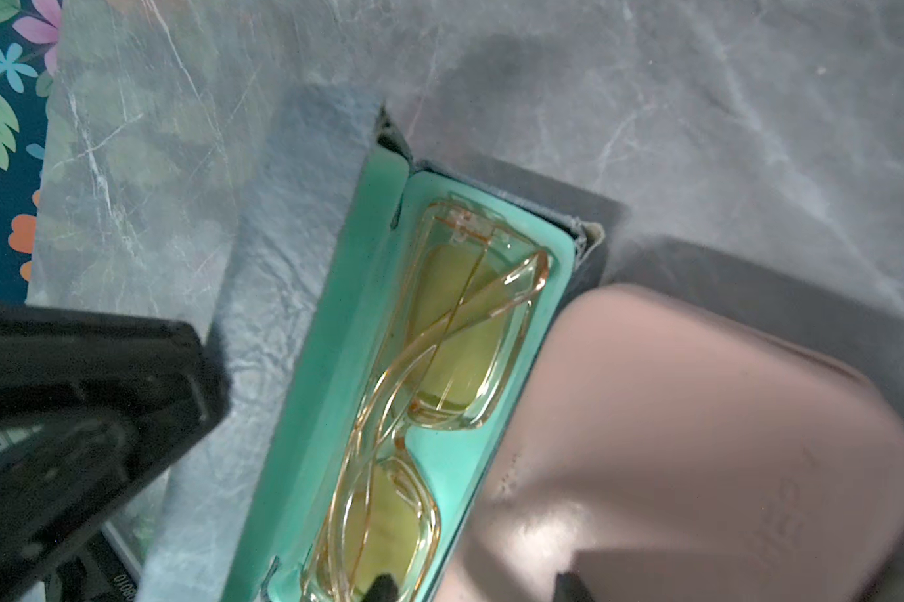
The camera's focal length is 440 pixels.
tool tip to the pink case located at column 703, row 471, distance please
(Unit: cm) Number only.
5.6
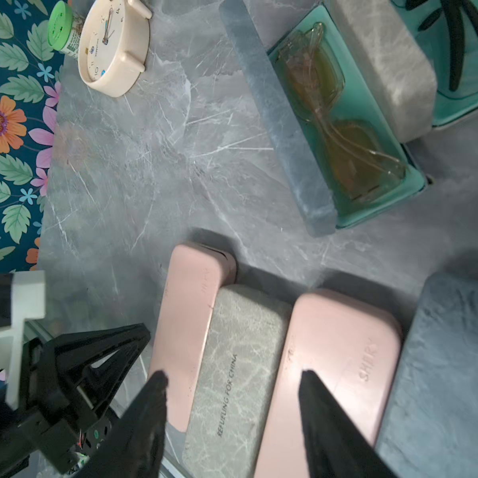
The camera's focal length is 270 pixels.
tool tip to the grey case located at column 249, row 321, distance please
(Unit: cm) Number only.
11.9
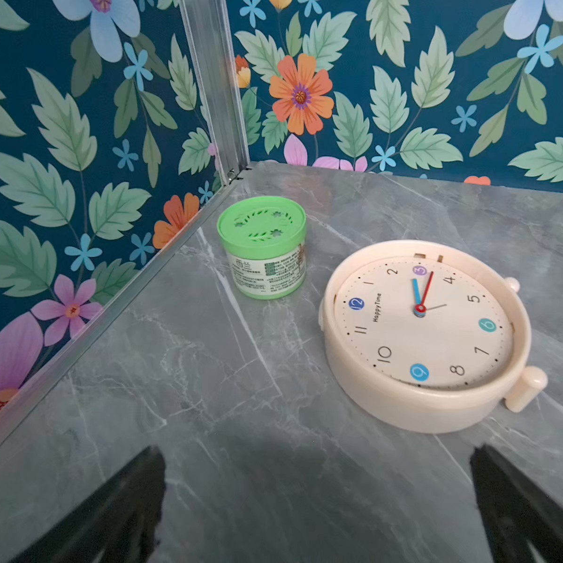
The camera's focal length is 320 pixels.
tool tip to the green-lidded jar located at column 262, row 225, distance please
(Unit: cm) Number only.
18.3
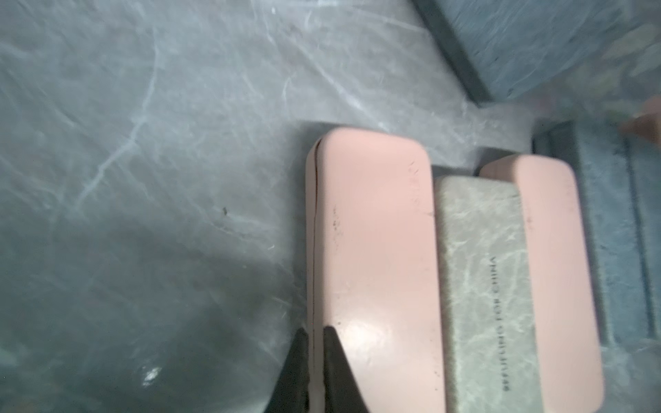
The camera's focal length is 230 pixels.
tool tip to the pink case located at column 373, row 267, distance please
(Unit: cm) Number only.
4.0
